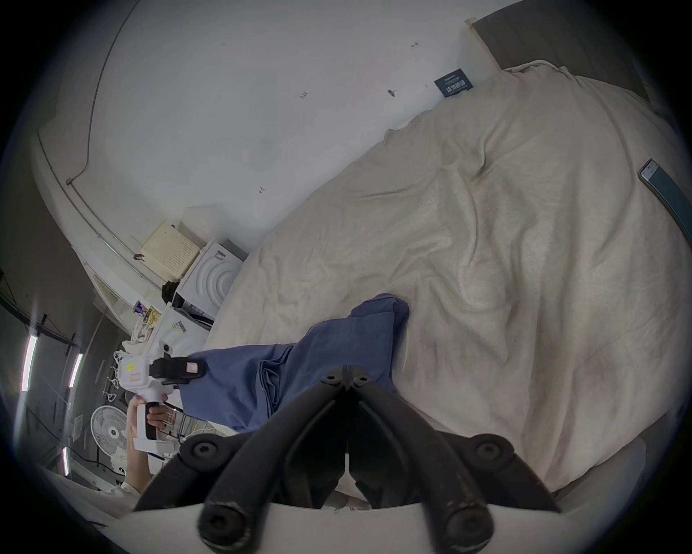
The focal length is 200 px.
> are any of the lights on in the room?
yes, they're on
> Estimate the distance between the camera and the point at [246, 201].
Approx. 1.291 meters
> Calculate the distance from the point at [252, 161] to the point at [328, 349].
Approx. 1.297 meters
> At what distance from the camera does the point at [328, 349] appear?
Approx. 0.209 meters
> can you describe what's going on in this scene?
a black gripper is reaching over a surface covered with a wrinkled, off-white cloth, with a piece of dark blue fabric lying on it. on the left, a hand is holding a white and black handheld gripper device near the fabric. there's a white wall behind, and some appliances and long ceiling lights off to the left.
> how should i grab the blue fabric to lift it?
pinch an edge gently and lift slowly
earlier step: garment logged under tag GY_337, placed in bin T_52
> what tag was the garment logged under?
GY_337
